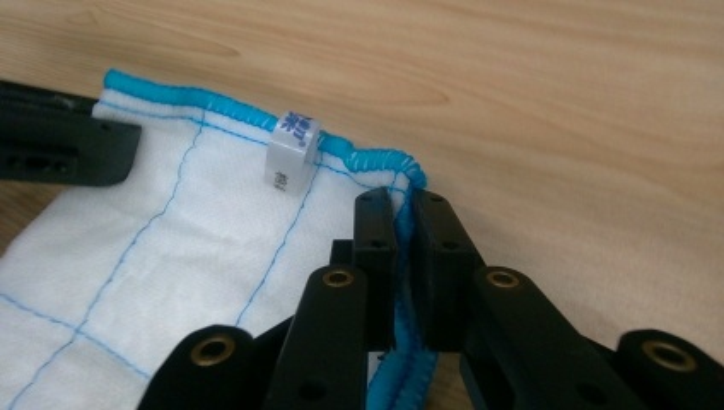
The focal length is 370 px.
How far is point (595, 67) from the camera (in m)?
0.14
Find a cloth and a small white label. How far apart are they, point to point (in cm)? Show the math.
Cloth: pixel (161, 255), depth: about 10.7 cm
Small white label: pixel (294, 134), depth: about 10.0 cm
Gap across the image: about 5.2 cm
Depth gap = 10.7 - 10.0 = 0.7 cm
Total distance = sqrt(gap across the image^2 + depth gap^2) = sqrt(5.2^2 + 0.7^2) = 5.2 cm
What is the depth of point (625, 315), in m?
0.10
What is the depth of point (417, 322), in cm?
8.3
